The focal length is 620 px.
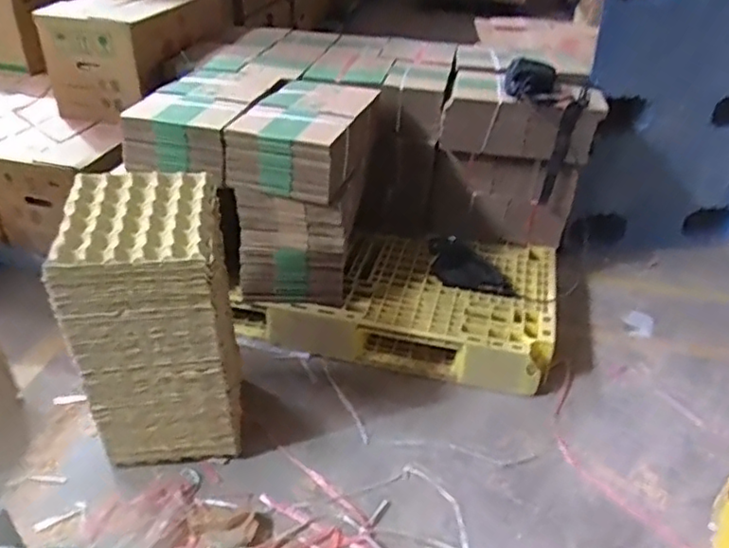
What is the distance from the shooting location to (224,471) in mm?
1403

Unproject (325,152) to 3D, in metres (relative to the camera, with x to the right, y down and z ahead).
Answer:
(-0.092, -0.286, 1.463)

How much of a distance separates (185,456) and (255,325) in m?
0.477

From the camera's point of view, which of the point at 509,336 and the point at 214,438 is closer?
the point at 214,438

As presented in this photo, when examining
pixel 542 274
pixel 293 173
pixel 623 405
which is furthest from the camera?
pixel 542 274

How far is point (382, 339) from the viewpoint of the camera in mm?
1711

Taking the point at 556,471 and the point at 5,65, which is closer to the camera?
the point at 556,471

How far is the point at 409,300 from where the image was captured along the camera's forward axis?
175.7 cm

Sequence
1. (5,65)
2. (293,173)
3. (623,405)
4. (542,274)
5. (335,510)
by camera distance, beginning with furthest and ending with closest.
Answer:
(5,65), (542,274), (623,405), (293,173), (335,510)

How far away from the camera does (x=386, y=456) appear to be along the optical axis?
1.475 metres

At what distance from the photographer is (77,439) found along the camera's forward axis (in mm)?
1472

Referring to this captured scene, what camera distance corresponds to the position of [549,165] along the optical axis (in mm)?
1825

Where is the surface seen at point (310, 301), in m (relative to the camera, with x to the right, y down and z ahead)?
(-0.149, 0.077, 1.711)

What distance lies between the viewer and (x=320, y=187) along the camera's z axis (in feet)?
5.003

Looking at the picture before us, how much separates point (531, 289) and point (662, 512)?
68.5 centimetres

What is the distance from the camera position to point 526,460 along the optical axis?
1.489 metres

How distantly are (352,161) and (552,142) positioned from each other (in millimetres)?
591

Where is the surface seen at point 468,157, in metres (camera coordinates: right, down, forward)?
(0.314, -0.352, 1.890)

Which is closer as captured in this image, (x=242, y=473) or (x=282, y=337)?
(x=242, y=473)

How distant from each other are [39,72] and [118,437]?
5.254 feet

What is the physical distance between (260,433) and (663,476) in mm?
981

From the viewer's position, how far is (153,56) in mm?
1887

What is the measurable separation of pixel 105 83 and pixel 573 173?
1.431 m
